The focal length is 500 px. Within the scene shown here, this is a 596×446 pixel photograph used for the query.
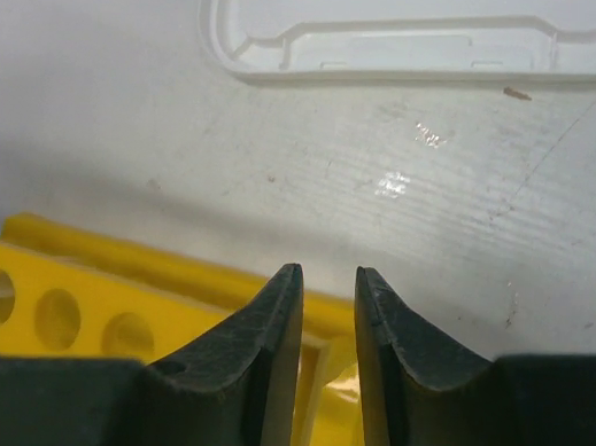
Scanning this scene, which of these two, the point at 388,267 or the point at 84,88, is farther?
the point at 84,88

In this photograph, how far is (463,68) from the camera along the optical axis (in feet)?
0.70

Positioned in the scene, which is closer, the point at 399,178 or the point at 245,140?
the point at 399,178

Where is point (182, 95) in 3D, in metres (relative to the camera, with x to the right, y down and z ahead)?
(-0.064, -0.071, 0.281)

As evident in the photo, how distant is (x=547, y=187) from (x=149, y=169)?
0.676ft

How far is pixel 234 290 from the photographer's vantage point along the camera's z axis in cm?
23.7

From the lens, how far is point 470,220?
0.22 metres

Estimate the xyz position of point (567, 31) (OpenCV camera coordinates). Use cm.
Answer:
(11.5, -8.1, 20.0)

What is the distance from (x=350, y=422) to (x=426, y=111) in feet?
0.47

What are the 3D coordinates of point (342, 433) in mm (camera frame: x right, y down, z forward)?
(20, 92, 217)

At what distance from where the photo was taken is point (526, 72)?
20.4 centimetres

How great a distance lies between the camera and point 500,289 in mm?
212

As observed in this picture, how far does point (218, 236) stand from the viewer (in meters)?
0.27

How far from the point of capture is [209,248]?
0.27 meters

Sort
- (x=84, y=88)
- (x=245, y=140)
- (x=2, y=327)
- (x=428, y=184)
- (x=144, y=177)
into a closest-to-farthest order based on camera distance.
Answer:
(x=2, y=327) < (x=428, y=184) < (x=245, y=140) < (x=144, y=177) < (x=84, y=88)

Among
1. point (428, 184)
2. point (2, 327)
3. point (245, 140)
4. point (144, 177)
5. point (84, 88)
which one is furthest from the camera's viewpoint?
point (84, 88)

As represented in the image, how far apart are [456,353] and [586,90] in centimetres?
17.8

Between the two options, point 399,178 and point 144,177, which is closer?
point 399,178

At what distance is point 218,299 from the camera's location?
23.7 centimetres

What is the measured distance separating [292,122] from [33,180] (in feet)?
0.56

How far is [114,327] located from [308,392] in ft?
0.23

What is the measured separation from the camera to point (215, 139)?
271mm

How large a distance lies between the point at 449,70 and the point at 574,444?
0.690 feet
